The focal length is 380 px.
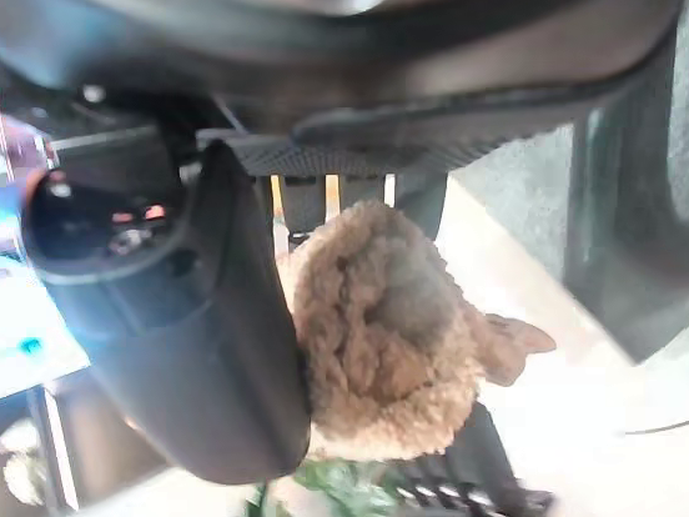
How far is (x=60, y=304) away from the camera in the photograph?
0.052 m

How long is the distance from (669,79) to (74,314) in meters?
0.409

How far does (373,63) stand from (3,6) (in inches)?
1.70

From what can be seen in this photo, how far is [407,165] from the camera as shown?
80 mm

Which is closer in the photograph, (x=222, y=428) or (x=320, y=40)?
(x=320, y=40)

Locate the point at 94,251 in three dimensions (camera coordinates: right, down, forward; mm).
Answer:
(-35, -1, 50)

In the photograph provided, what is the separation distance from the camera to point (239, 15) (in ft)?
0.143

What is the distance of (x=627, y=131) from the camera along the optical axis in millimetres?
342

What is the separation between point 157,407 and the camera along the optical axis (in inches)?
2.58

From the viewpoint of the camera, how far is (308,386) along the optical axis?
0.085m

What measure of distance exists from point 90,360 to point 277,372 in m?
0.033

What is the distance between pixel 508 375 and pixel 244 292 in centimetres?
8.3

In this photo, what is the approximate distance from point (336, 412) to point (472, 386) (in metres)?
0.033

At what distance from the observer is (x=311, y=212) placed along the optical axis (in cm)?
14.1

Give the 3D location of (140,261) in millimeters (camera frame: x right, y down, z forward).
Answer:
(-27, 0, 49)

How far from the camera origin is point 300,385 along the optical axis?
84 millimetres

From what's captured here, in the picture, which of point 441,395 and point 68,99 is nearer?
point 68,99

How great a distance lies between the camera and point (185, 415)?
2.66 inches

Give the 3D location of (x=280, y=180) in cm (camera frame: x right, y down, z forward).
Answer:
(-2.3, -2.7, 13.1)

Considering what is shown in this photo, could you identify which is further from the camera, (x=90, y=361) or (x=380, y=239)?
(x=380, y=239)
